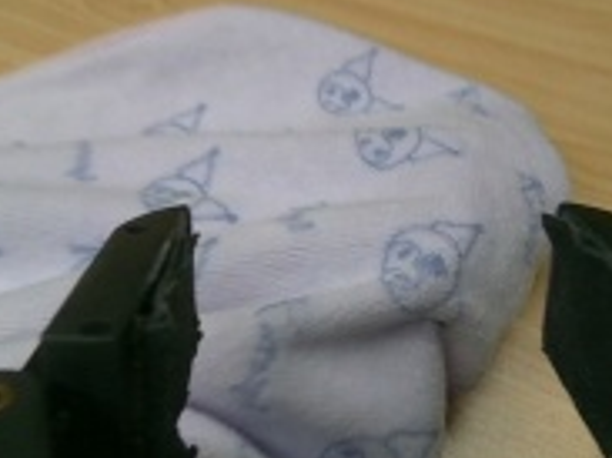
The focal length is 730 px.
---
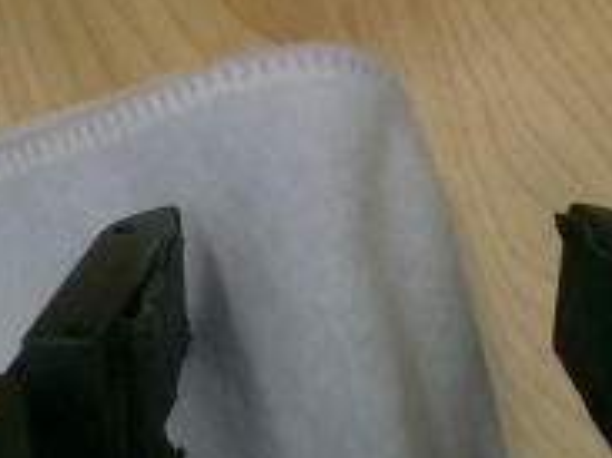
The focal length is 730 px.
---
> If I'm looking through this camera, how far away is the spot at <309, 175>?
approximately 10.5cm
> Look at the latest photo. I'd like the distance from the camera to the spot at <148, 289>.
approximately 8.1cm
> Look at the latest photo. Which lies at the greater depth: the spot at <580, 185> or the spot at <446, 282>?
the spot at <580, 185>
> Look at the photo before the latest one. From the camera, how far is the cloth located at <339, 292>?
approximately 15.9cm
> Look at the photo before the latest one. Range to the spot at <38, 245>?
approximately 19.1cm
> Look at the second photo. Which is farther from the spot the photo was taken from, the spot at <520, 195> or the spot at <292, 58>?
the spot at <520, 195>
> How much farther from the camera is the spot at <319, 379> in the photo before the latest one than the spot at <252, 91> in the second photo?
3.6cm
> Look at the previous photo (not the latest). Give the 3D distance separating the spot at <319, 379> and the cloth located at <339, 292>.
approximately 2.0cm
